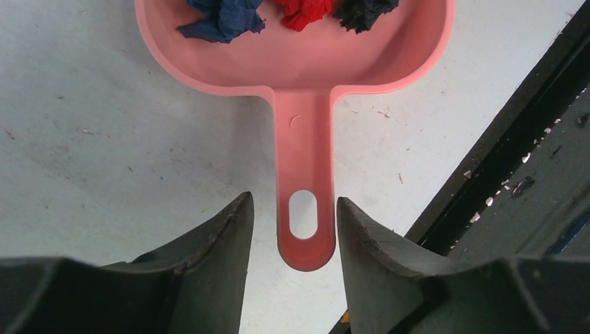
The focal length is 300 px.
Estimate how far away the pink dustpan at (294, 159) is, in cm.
14.7
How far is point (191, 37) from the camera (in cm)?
14.7
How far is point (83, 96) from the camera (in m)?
0.16
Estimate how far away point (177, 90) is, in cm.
15.9
